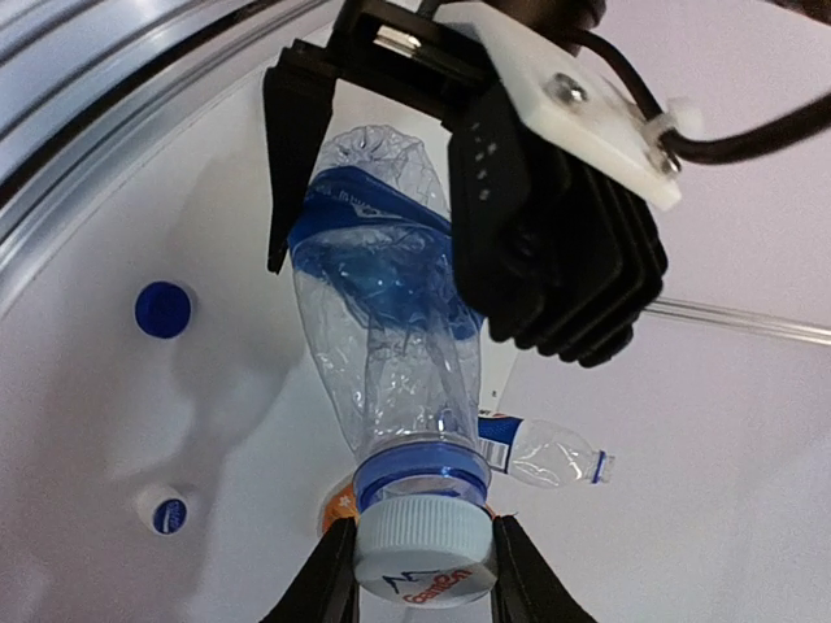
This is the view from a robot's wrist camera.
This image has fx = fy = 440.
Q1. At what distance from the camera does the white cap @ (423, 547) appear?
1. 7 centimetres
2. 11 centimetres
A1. 1. 7 centimetres

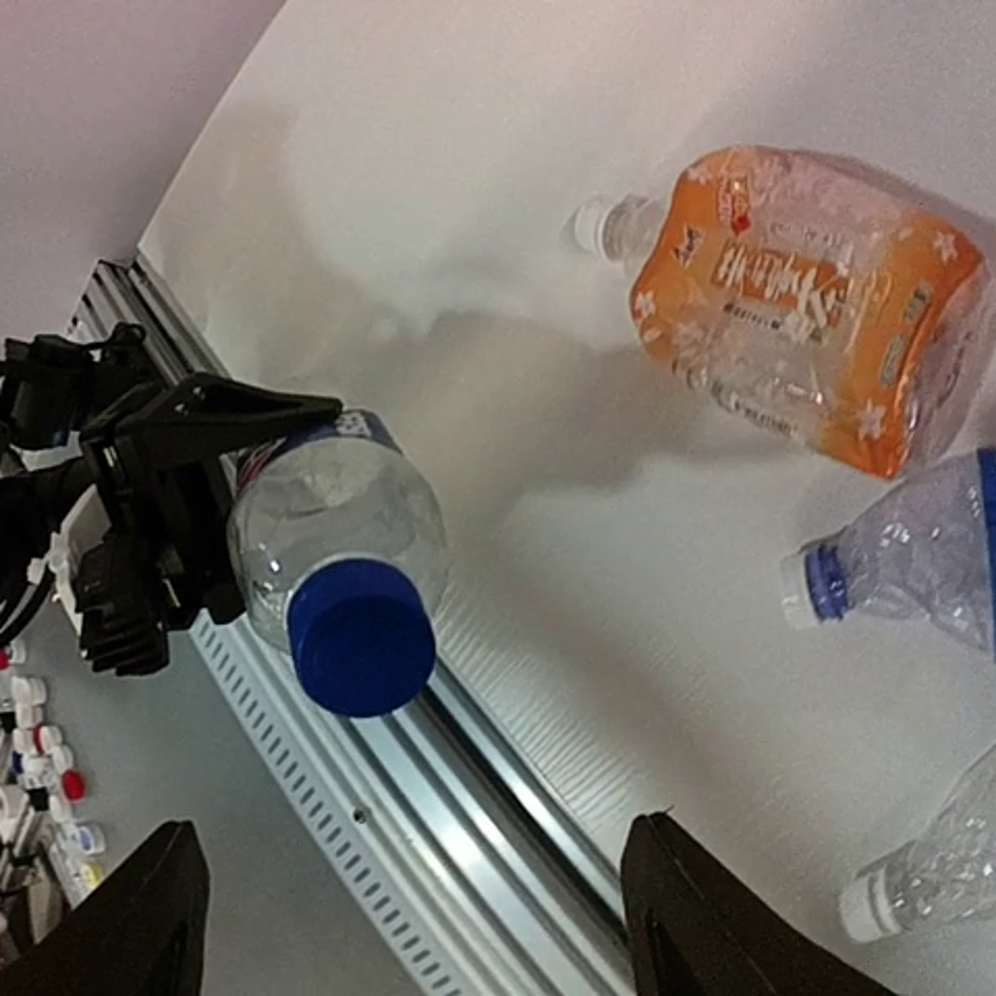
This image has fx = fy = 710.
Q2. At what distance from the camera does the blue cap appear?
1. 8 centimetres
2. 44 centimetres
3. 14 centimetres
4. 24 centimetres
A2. 3. 14 centimetres

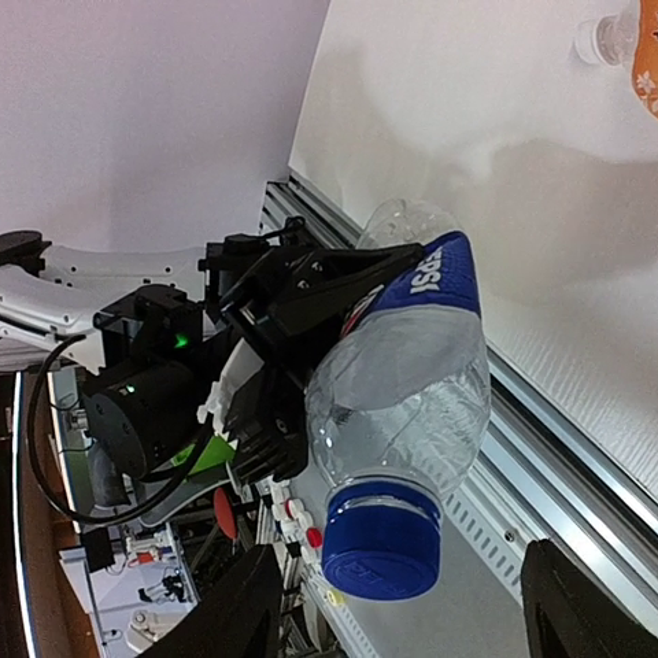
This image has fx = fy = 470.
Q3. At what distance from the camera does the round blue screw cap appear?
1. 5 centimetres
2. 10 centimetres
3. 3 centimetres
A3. 2. 10 centimetres

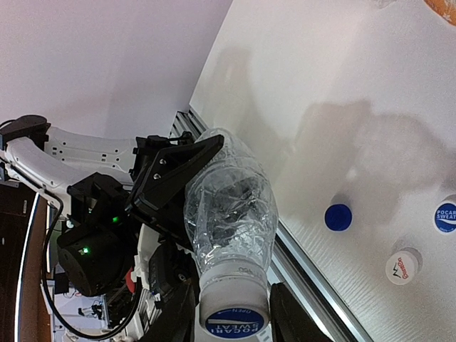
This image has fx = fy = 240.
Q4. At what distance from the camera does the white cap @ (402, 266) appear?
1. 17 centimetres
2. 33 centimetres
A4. 1. 17 centimetres

